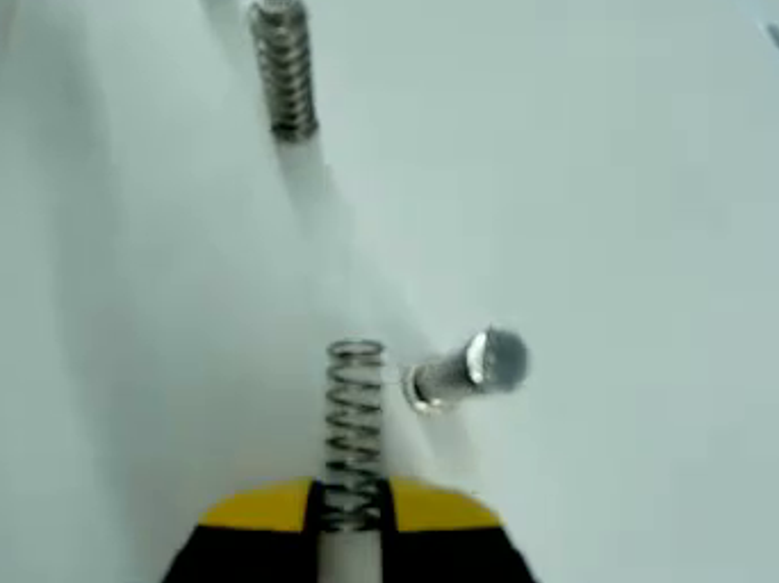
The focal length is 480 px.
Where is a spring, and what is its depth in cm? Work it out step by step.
Pixel: (349, 431)
Edges: (326, 436), (383, 436)
Size in the image = 383 - 326 = 57 px
Real size ≈ 1.5 cm
Distance from the camera = focal length * real size / size in the image = 480 * 1.5 / 57 = 12.6 cm
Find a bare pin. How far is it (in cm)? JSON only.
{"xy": [470, 367], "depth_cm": 7.7}
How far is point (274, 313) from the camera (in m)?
0.135
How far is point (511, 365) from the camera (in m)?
0.076
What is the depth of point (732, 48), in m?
0.195
